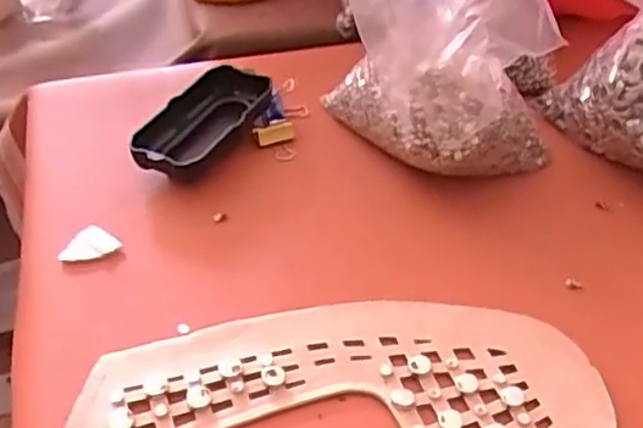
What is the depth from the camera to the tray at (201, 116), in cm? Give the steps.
Opposite edges: (147, 169), (254, 72)
Physical size parallel to the image plane ≈ 10.1 cm
Size in the image = √((254 - 147)² + (169 - 72)²) = 144 px
Focal length ≈ 740 px
Distance = focal length · physical size / size in the image = 740 · 10.1 / 144 = 51.9 cm
